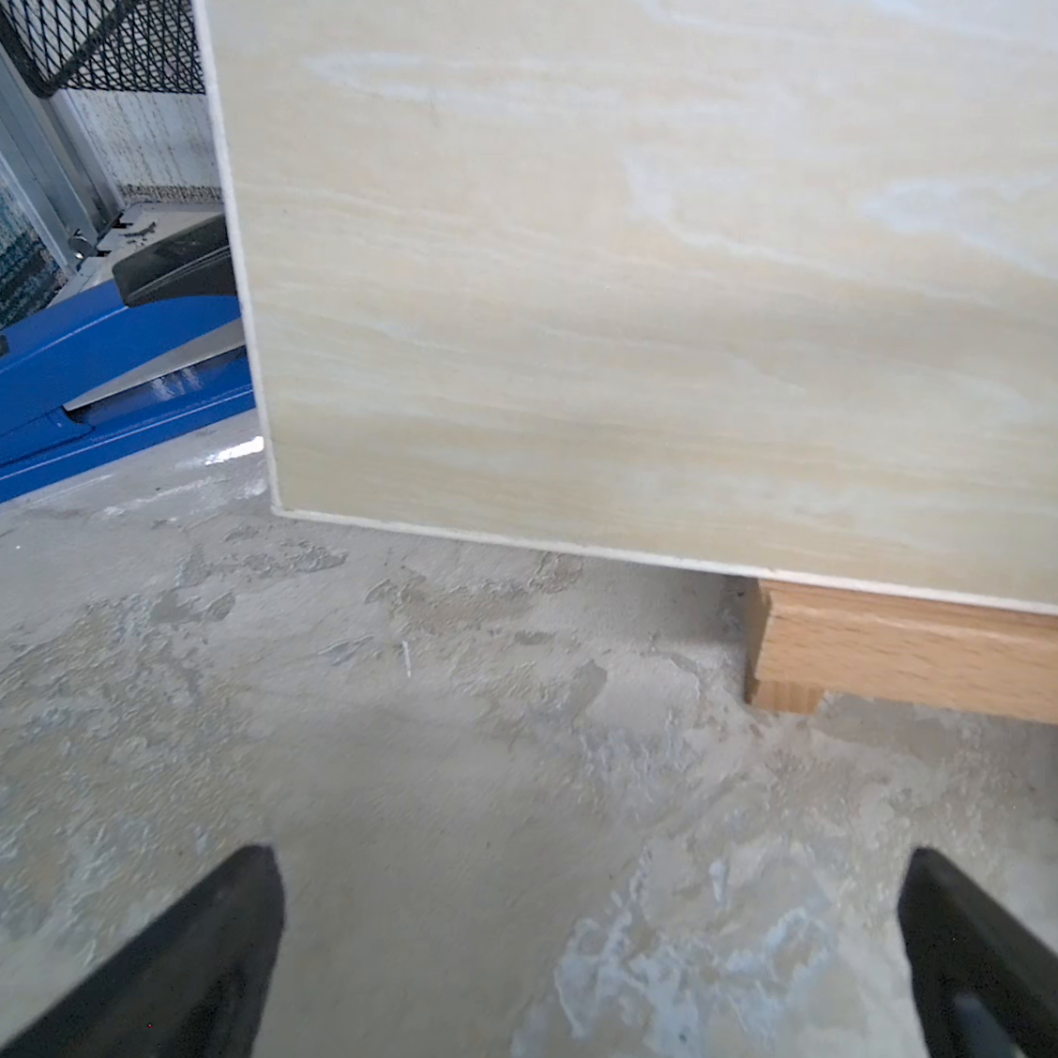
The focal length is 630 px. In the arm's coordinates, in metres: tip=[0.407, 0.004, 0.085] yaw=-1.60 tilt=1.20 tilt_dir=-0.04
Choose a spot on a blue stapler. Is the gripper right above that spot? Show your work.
Blue stapler: at (73, 387)
Spot straight below the gripper: (586, 967)
Offset right in the image ≈ -0.184 m
Offset up in the image ≈ 0.158 m
Image right, in the arm's axes = (cos(yaw), sin(yaw)) = (cos(-1.60), sin(-1.60)) = (-0.029, -1.000)
Image up, in the arm's axes = (-sin(yaw), cos(yaw)) = (1.000, -0.029)
Move = offset right × image right + offset up × image up = -0.184 × (-0.029, -1.000) + 0.158 × (1.000, -0.029) = (0.163, 0.179) m
Goal = tip + move = (0.407, 0.004) + (0.163, 0.179) = (0.570, 0.183) m
Distance to move = √(0.163² + 0.179²) = 0.242 m
Lined up (within 0.02 m)? 0.242 ≥ 0.02, so no
